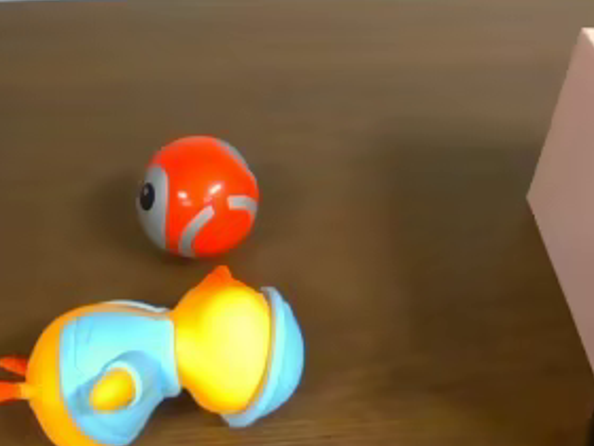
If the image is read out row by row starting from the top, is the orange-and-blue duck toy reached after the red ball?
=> yes
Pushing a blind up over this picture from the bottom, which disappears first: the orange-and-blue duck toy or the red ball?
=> the orange-and-blue duck toy
